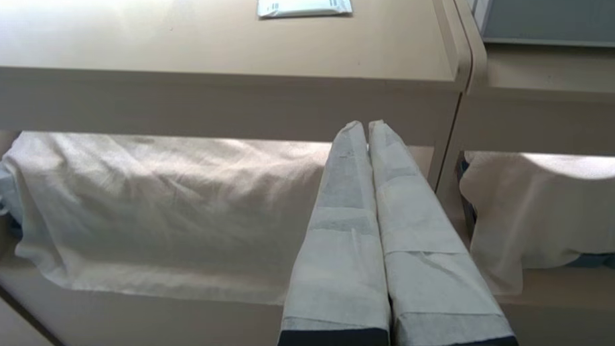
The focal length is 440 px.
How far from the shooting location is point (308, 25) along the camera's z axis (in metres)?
0.555

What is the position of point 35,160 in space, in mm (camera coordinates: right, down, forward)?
(-521, -24, 860)

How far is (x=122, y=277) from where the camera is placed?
34.82 inches

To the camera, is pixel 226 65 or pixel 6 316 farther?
pixel 6 316

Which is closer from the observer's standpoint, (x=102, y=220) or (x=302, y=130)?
(x=302, y=130)

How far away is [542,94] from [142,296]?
0.802m

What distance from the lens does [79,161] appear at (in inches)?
33.76

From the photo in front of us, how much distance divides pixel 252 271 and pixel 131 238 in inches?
9.84

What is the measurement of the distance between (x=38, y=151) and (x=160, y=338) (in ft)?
1.663

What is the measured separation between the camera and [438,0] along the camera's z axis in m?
0.563

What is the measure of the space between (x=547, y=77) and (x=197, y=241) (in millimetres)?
666

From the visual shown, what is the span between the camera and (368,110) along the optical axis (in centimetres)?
50.5

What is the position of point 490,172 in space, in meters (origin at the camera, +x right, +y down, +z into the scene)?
(0.347, -0.001, 0.809)

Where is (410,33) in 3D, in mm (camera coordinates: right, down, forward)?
(128, -174, 534)

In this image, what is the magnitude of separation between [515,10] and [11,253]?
1017mm

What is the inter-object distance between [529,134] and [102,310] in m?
0.914

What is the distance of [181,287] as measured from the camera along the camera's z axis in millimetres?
870

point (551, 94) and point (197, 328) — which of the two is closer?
point (551, 94)

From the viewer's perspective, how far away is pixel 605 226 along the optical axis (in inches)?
30.21

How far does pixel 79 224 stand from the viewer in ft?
2.901

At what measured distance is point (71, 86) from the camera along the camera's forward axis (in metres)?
0.517
